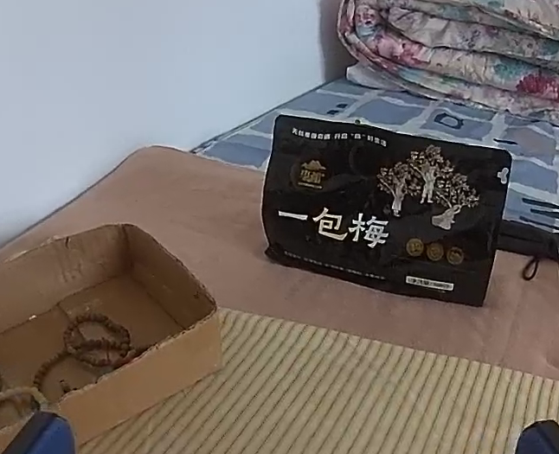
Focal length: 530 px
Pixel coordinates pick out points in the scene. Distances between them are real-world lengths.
The spot at (173,171) lies at a distance from the spot at (71,100) of about 177 millimetres.
Between the spot at (293,431) and the spot at (67,74), the one more in the foreground is the spot at (293,431).
With the spot at (58,91) set to zero depth, the spot at (173,171) sits at 117 millimetres.
